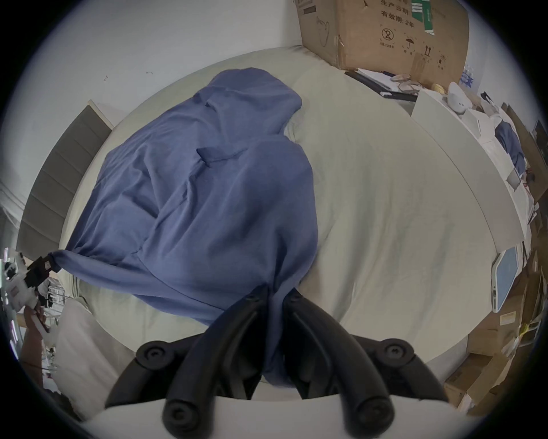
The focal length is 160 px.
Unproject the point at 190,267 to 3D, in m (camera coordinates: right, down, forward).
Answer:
(-0.078, 0.044, 0.135)

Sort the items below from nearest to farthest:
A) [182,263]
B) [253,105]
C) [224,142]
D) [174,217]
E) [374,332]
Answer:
[374,332]
[182,263]
[174,217]
[224,142]
[253,105]

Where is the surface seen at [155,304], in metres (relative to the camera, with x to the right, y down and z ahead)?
(-0.132, 0.094, 0.134)

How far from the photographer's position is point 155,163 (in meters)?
0.205

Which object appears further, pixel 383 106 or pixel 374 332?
pixel 383 106

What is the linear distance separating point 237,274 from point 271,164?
110 millimetres

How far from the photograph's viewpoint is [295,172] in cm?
15.6

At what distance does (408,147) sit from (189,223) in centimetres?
29.3

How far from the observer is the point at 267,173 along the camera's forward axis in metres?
0.155

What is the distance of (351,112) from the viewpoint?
19.6 centimetres

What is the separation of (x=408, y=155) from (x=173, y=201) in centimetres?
30.1

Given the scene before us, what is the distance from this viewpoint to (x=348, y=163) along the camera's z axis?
16.1 cm

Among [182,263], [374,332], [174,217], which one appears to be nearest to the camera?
[374,332]

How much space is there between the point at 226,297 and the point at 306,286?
2.75 inches

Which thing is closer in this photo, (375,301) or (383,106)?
(375,301)

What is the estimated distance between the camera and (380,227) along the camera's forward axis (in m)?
0.129

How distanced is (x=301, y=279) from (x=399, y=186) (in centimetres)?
14.2

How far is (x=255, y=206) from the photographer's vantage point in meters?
0.149

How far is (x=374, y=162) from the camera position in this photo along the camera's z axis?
15.6 cm

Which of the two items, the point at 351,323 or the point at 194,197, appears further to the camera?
the point at 194,197

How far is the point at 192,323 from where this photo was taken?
12.9 centimetres

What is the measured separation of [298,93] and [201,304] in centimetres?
34.5

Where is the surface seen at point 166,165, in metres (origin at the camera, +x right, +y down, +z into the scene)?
(-0.162, -0.081, 0.202)
